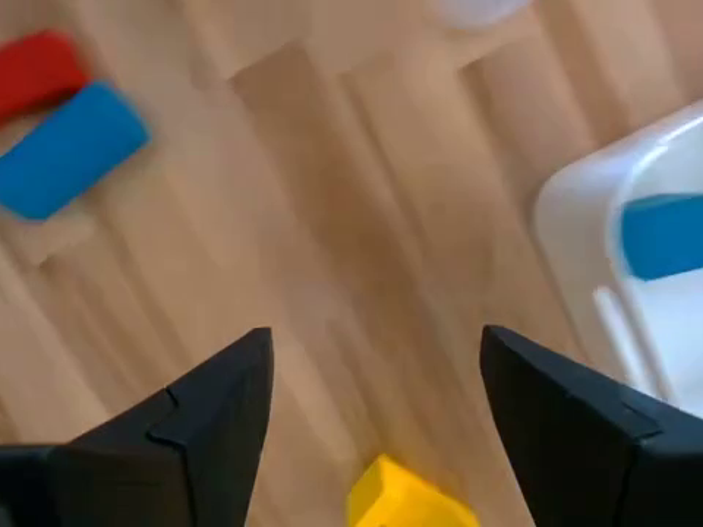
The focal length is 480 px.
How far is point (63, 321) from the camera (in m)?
0.229
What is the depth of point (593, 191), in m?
0.165
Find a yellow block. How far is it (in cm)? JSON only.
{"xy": [394, 499], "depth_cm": 21.7}
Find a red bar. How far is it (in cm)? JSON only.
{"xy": [30, 73], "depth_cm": 19.7}
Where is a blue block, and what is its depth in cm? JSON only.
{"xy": [91, 133], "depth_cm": 18.9}
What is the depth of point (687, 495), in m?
0.051
